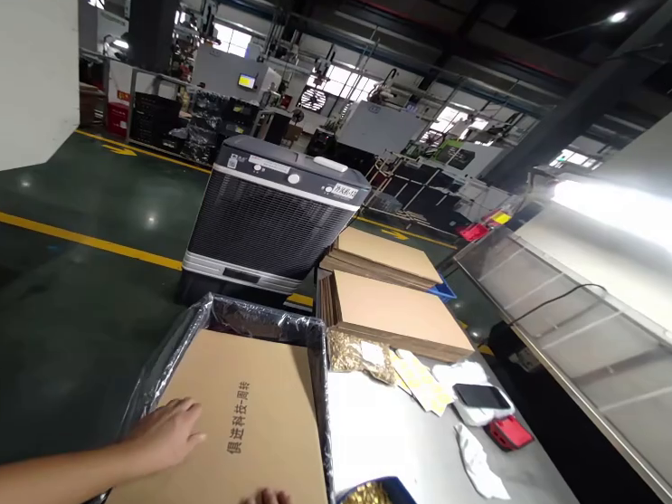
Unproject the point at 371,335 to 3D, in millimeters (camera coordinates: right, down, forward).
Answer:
(107, 369, 995)

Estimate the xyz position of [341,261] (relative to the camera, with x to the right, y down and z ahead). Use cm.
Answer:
(1.5, 5.3, 127.8)

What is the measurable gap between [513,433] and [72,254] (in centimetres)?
229.9

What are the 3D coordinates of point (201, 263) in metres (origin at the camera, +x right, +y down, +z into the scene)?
(-0.647, 0.074, 1.260)

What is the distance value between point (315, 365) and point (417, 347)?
0.424 metres

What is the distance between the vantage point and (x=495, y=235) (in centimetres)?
153.9

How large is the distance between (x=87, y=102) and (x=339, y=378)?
5.978 m

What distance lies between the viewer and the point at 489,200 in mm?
5430

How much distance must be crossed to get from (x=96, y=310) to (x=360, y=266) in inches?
56.99

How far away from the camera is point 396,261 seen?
1.538 meters

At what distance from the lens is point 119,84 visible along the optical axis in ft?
9.692

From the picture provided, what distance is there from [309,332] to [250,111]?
3.417 m

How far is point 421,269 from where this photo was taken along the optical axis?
58.24 inches

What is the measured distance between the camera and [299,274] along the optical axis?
1335mm

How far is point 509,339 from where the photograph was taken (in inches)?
56.14

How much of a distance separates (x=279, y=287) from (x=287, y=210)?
556 millimetres

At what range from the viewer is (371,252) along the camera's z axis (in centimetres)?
159.4

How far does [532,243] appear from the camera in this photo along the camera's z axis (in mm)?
1380
